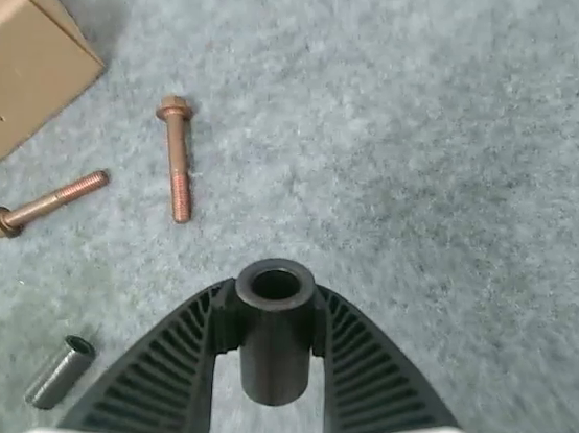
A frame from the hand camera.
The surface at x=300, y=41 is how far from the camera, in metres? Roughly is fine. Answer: 0.28 metres
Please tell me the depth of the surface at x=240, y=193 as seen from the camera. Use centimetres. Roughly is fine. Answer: 26 centimetres
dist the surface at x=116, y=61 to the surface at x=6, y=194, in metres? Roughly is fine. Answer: 0.11 metres
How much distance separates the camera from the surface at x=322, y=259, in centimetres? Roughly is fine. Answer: 24 centimetres
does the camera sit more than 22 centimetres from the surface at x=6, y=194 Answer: yes
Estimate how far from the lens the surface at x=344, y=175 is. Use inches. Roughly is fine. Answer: 10 inches
